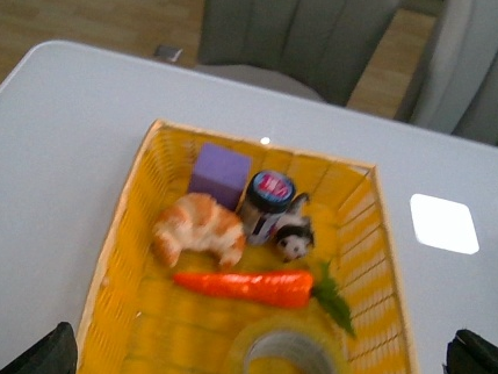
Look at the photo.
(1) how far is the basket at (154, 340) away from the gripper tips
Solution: 0.340 meters in a straight line.
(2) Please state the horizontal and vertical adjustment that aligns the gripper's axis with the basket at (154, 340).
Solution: Move 0.064 meters left and 0.222 meters down.
